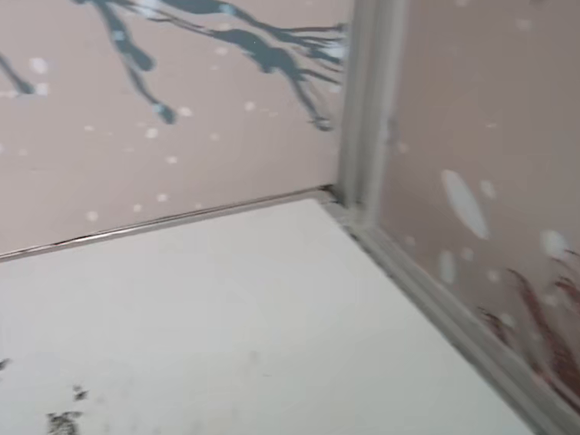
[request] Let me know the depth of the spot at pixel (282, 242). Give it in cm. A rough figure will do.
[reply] 51 centimeters or so.
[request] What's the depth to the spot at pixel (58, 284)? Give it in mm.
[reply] Approximately 434 millimeters.
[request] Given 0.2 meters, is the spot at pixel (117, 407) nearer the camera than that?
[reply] nope
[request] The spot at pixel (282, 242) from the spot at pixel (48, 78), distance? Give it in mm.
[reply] They're about 265 millimeters apart.
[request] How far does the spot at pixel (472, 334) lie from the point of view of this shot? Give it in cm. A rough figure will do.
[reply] The camera is 49 centimeters from the spot at pixel (472, 334).
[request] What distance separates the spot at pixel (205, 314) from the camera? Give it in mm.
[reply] About 414 millimeters.
